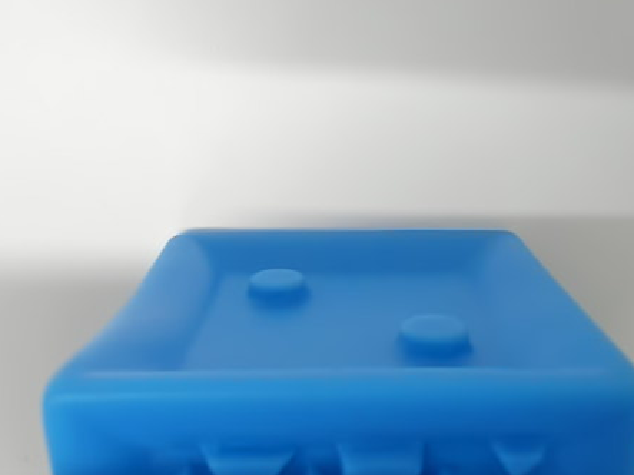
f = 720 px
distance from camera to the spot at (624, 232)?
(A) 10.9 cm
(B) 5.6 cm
A
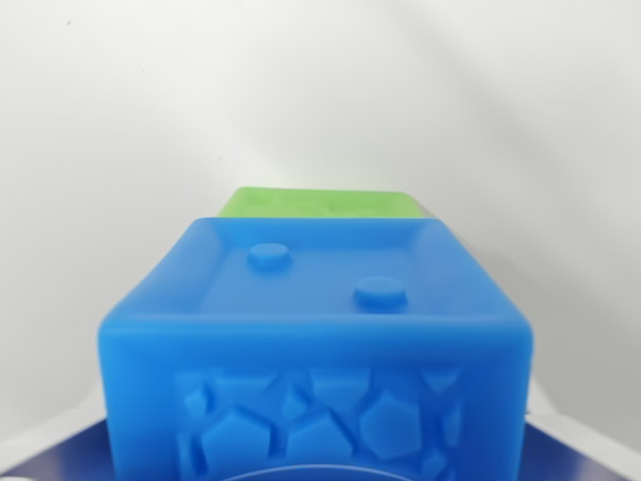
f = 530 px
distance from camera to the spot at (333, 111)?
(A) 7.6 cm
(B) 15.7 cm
B
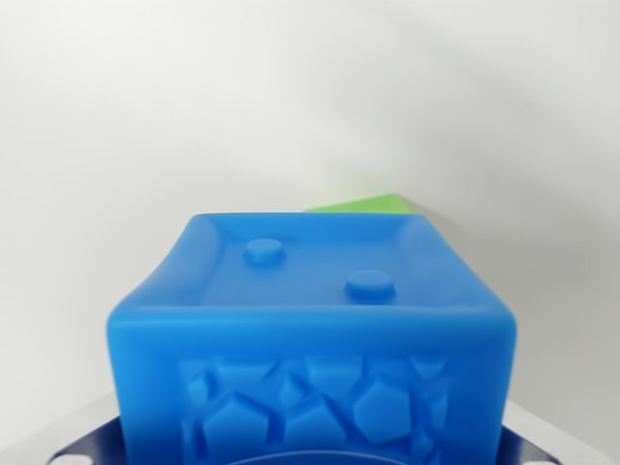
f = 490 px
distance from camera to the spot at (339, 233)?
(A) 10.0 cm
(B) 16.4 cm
A
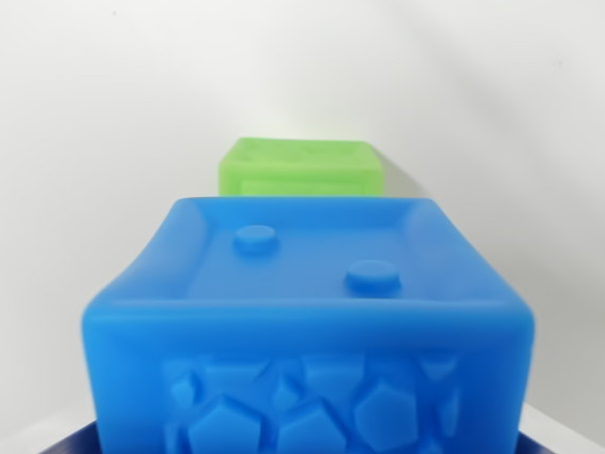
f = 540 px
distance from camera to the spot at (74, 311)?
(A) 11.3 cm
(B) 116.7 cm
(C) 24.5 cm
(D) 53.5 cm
C
